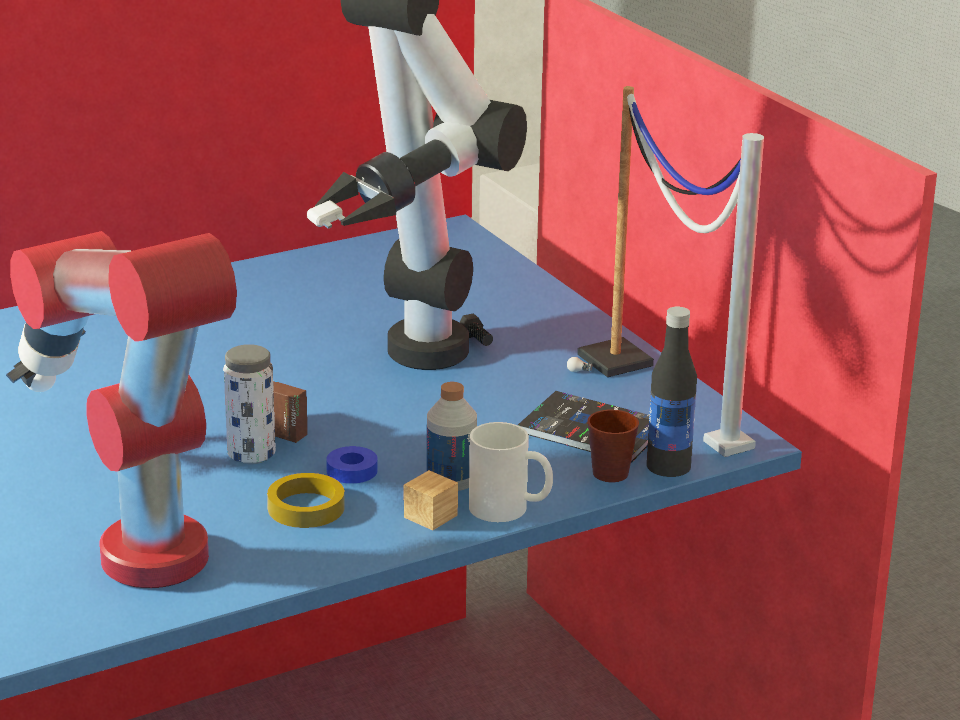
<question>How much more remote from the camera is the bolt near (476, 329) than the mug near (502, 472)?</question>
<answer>Roughly 0.49m farther from the camera.</answer>
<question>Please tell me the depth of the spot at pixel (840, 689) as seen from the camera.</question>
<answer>Roughly 3.20m from the viewpoint.</answer>
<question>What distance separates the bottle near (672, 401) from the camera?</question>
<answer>It's about 2.76m away.</answer>
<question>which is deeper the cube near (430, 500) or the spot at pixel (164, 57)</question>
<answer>The spot at pixel (164, 57) is more distant.</answer>
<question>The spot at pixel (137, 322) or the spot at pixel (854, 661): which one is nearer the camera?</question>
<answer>The spot at pixel (137, 322).</answer>
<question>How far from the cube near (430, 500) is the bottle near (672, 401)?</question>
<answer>About 0.35m.</answer>
